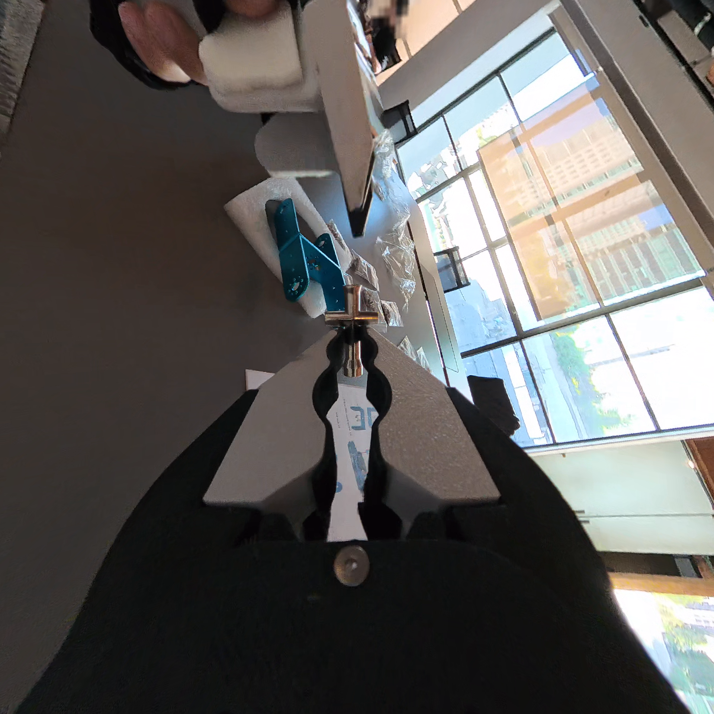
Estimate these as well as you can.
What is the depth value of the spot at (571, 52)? 3415 mm or so.
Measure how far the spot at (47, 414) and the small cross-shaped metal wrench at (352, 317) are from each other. I get 132 mm.
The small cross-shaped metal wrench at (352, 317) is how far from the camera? 145 mm.
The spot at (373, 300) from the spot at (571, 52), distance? Around 5147 mm, point to point.
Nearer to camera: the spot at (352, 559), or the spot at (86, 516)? Closer: the spot at (352, 559)
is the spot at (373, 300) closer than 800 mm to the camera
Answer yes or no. yes
